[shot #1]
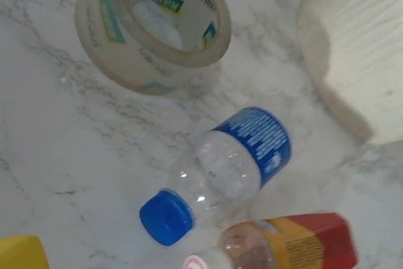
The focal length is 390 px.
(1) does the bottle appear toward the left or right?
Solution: Right
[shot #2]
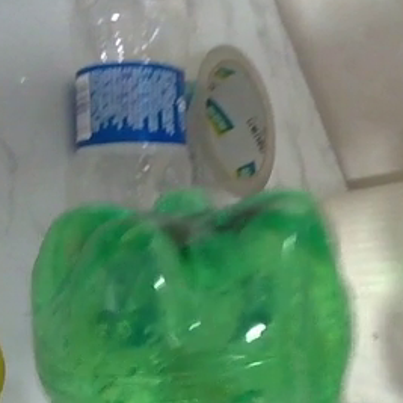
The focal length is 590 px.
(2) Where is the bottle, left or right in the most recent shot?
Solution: Left
